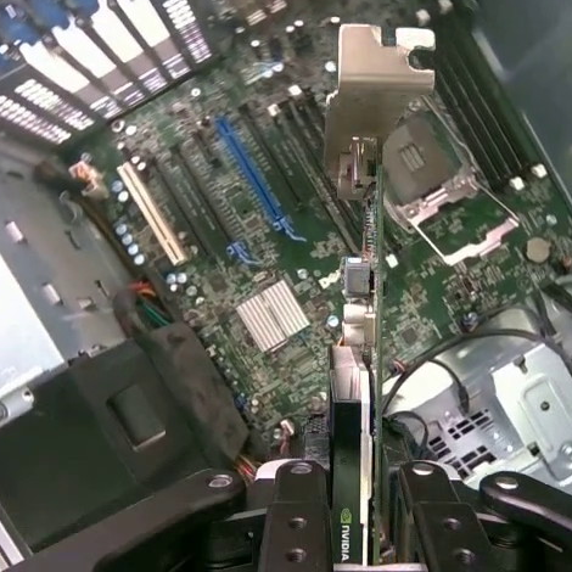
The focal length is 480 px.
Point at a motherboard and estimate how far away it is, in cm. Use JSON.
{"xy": [224, 203], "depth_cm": 37.8}
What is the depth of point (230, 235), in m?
0.376
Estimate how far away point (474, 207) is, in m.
0.383
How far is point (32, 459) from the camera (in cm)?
23.4
